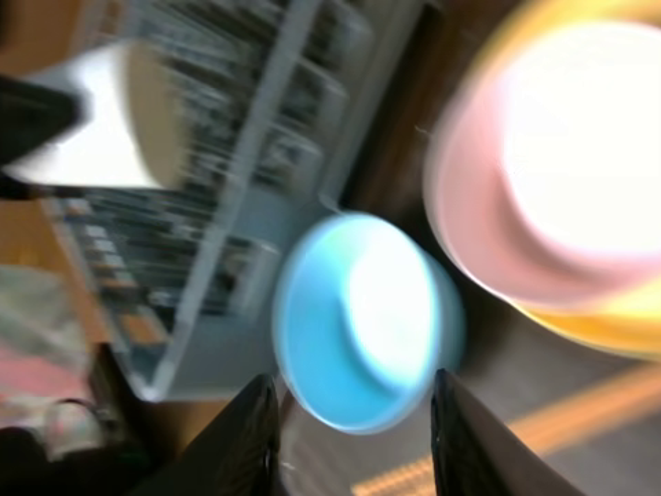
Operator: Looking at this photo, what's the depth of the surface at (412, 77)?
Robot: Around 299 millimeters.
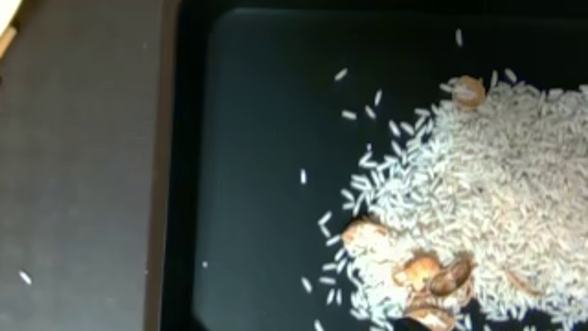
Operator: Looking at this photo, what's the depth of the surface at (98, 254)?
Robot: Around 258 millimeters.
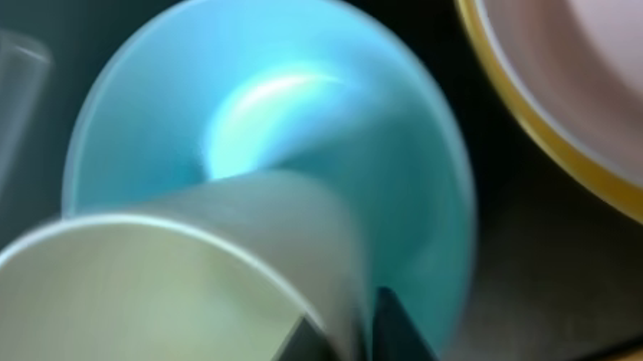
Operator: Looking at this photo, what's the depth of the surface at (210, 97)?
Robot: Around 158 millimeters.
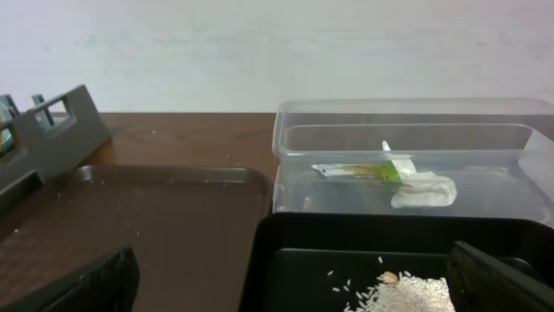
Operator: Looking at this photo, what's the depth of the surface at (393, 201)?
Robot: Around 306 millimeters.
